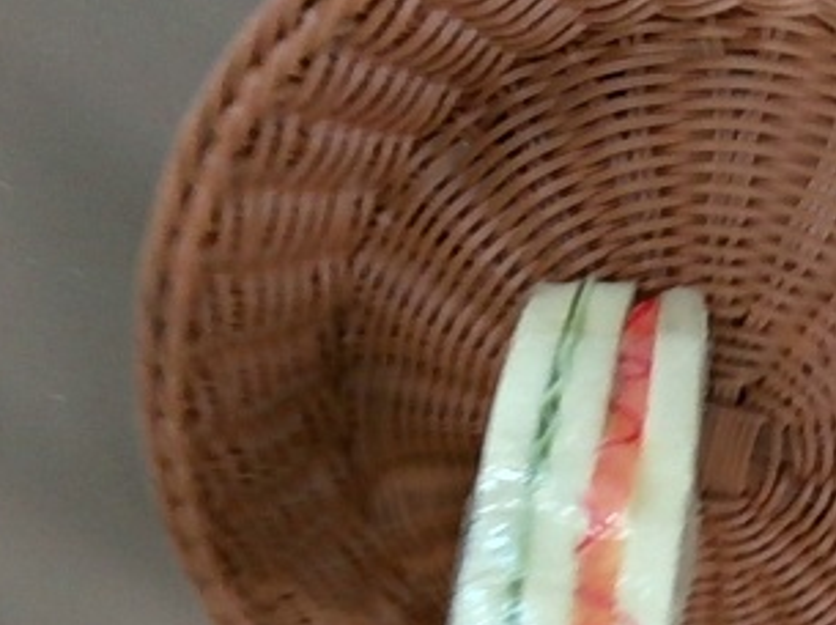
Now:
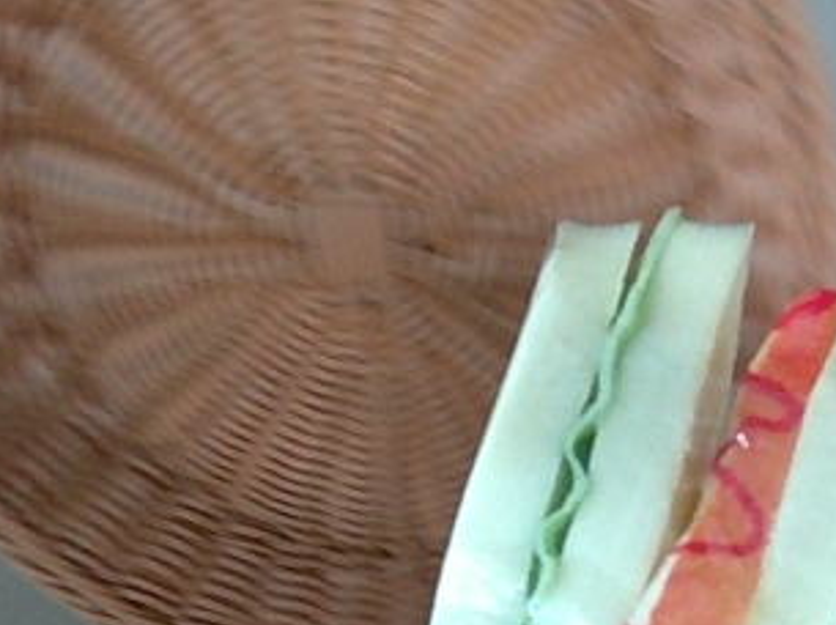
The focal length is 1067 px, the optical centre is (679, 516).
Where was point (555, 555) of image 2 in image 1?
moved
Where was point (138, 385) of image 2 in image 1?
[428, 523]
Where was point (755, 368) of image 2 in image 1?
moved
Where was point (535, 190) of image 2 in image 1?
out of view
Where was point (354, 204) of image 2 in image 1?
[722, 409]
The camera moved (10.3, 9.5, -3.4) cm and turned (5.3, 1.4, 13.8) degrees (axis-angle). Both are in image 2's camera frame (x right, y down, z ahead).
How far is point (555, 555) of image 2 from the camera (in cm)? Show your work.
In image 1: it moved, so can't triangulate
Estimated depth ≈ 12.5 cm
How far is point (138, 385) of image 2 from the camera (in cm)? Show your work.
In image 1: (428, 523)
Lens distortion: small
Without the rotation = (428, 523) rotated by (-5.3, -1.4, -13.8) degrees = (420, 685)
Disparity in y = 685 - 385 = 300 px
Pixels from centre = 685 - 516 = 169 px
Depth = (focal length · move down - pixels from centre · move ahead) / disparity = (1067 · 9.5 - 169 · (-3.4)) / 300 = (10136.5 - (-574.6)) / 300 = 10711.1 / 300 = 35.7 cm
